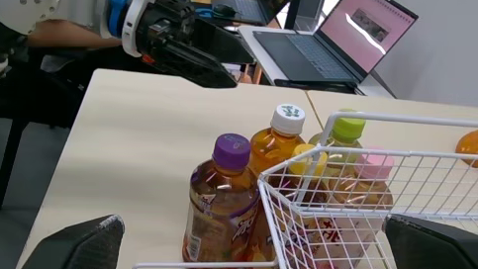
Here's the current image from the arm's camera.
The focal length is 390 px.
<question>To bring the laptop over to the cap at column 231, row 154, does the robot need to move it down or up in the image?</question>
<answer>down</answer>
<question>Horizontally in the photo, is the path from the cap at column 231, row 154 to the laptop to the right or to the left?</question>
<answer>right</answer>
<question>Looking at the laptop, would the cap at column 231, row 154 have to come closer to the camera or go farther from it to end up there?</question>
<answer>farther</answer>
